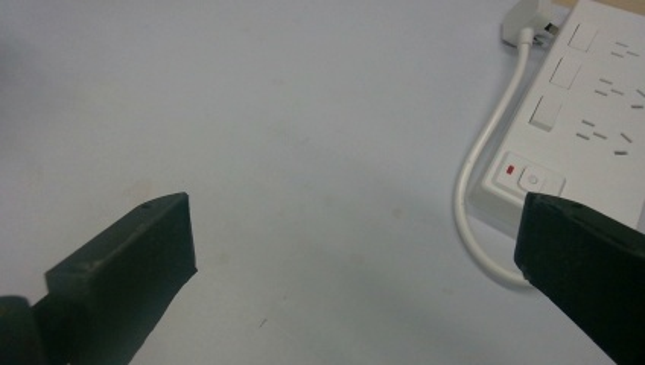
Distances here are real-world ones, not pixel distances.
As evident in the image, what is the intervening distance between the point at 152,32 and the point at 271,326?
307 millimetres

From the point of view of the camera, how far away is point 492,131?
0.788 ft

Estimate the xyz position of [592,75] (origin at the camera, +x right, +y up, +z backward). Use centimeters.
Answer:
(19.8, 7.8, -24.1)

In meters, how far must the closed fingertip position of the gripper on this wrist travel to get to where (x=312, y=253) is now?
0.113

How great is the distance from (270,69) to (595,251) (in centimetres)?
27.6

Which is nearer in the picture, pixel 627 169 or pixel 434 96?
pixel 627 169

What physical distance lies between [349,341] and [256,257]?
0.254 feet

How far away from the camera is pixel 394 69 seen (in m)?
0.288

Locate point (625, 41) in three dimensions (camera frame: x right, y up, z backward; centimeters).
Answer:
(23.4, 10.8, -25.3)

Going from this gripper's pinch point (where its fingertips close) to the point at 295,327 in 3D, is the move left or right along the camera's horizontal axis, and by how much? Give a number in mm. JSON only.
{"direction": "left", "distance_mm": 24}

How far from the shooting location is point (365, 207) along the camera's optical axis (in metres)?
0.230

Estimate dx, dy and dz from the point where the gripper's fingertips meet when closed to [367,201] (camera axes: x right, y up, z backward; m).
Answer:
(0.023, -0.007, -0.120)

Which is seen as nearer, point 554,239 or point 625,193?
point 554,239

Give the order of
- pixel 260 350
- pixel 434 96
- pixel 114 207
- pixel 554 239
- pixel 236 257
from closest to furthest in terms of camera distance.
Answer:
pixel 554 239 → pixel 260 350 → pixel 236 257 → pixel 114 207 → pixel 434 96

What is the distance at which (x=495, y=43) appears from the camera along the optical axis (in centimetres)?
29.6

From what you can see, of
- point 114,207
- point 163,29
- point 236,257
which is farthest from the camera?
point 163,29

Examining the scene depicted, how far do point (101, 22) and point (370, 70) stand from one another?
0.950ft

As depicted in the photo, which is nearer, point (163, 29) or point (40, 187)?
point (40, 187)

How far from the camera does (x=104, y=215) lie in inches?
9.38

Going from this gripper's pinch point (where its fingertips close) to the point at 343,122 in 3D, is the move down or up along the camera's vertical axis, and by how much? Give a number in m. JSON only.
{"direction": "up", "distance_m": 0.054}

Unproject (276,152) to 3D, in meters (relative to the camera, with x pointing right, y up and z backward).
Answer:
(-0.035, 0.022, -0.255)

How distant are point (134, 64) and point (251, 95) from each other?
0.126 metres

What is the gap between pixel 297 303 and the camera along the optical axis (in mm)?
203

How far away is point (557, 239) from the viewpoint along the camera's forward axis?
0.077 metres

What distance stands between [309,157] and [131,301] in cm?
19.2

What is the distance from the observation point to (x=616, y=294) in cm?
6.5

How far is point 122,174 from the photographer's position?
0.253m
